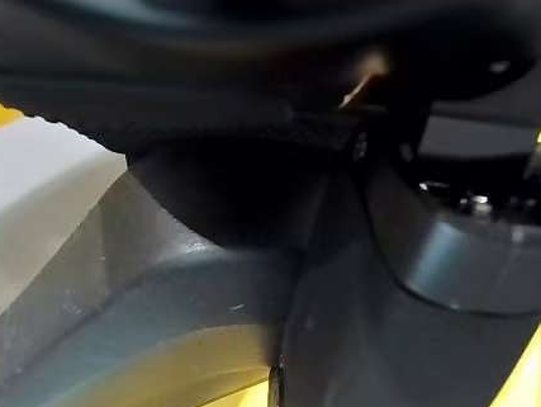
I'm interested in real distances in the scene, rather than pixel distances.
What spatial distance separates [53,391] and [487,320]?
0.116 metres

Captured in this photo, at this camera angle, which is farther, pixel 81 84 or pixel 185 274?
pixel 185 274

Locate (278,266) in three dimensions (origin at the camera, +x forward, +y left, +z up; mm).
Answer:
(85, -2, -15)

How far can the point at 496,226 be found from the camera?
55 millimetres

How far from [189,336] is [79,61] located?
0.067m

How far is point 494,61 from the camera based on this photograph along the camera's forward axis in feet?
0.181

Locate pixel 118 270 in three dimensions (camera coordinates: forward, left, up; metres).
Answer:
(0.090, 0.037, -0.017)

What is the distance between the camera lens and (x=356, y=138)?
0.241 feet

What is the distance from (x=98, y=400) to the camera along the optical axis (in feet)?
0.364

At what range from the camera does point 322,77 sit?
5.7cm

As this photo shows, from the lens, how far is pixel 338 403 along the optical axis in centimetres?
7.5

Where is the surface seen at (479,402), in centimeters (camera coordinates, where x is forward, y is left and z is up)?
(7.0, -3.8, -3.6)

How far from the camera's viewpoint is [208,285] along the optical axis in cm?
8.5

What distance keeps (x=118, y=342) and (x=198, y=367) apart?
0.023 m

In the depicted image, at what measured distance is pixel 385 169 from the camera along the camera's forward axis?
64mm

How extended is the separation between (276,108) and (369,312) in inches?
1.48

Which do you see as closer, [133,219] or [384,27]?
[384,27]

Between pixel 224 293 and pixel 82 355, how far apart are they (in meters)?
0.047

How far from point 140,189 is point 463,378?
0.257ft

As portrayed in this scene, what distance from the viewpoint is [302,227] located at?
0.086 meters

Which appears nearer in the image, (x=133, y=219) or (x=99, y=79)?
(x=99, y=79)
